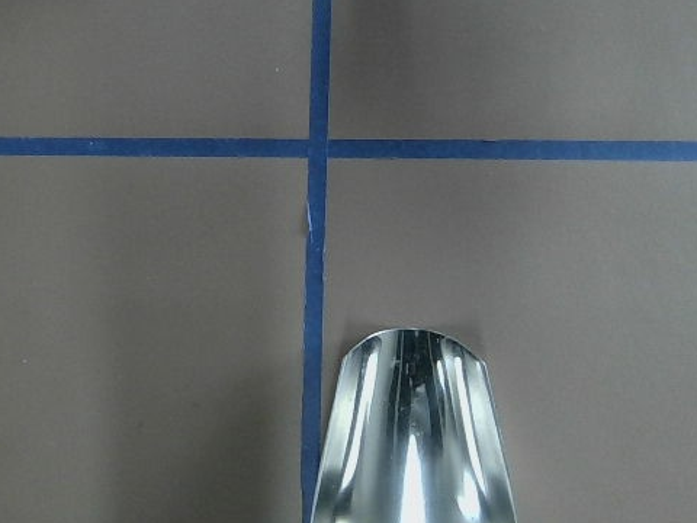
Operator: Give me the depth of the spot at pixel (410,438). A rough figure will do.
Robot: Approximately 33 cm
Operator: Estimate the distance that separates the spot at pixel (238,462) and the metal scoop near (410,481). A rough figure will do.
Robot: Approximately 9 cm
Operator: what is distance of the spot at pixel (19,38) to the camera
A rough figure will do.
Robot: Approximately 36 cm
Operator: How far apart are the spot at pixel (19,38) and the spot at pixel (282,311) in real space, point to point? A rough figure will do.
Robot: Approximately 21 cm
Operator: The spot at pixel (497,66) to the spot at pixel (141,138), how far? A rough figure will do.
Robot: Approximately 19 cm
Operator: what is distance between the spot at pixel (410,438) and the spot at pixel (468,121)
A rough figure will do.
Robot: Approximately 16 cm
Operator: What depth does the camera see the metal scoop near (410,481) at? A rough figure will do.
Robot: Approximately 33 cm
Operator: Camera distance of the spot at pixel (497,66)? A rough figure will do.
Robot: Approximately 35 cm
